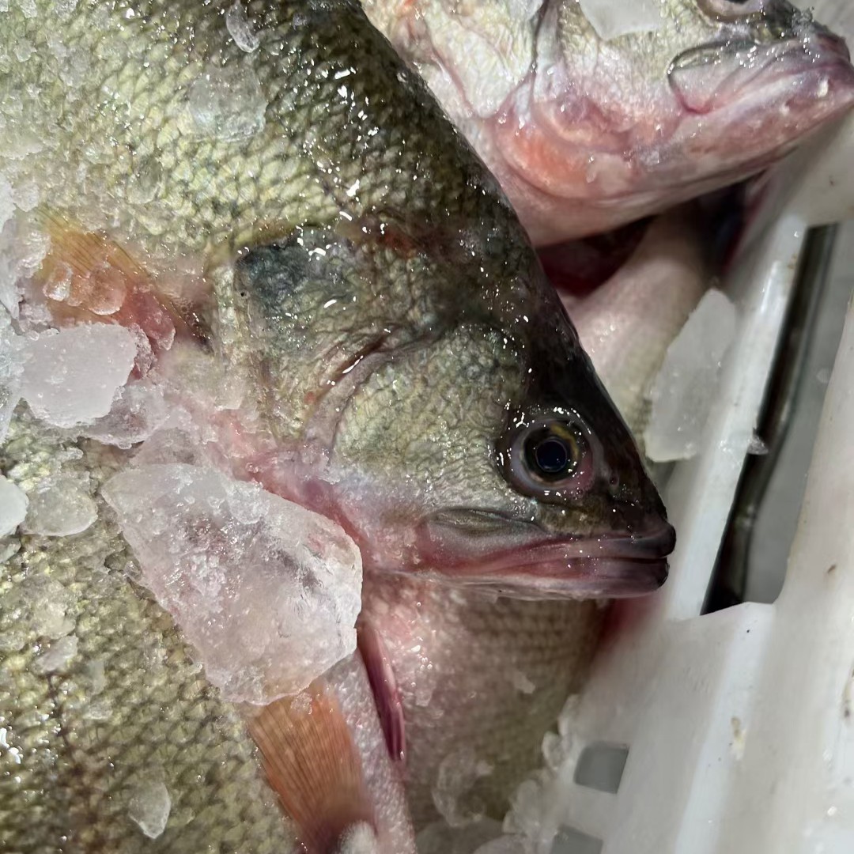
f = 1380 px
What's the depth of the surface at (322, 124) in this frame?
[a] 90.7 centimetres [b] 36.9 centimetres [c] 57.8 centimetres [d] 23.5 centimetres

[d]

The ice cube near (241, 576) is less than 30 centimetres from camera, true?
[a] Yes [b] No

[a]

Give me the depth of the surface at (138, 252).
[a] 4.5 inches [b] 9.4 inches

[b]

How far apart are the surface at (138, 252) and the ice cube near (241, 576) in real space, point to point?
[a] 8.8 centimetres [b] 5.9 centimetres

[b]

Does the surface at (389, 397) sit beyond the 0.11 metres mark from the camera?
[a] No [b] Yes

[b]

